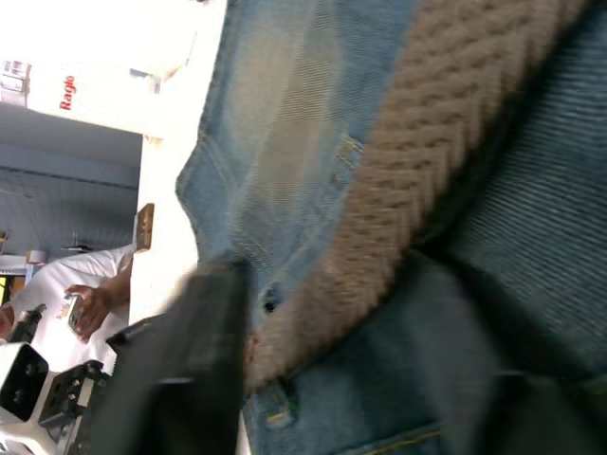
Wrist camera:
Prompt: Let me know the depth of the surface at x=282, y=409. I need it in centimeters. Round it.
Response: ~14 centimetres

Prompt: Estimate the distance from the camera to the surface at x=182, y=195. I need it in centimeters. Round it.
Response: ~32 centimetres

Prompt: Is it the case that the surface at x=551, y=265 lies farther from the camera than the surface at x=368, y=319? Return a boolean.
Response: false

